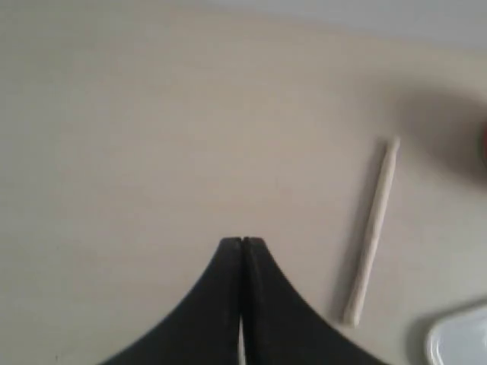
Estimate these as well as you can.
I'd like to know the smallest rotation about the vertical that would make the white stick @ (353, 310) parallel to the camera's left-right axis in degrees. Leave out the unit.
69
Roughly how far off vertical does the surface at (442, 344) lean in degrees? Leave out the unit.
84
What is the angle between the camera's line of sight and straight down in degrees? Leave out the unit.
21
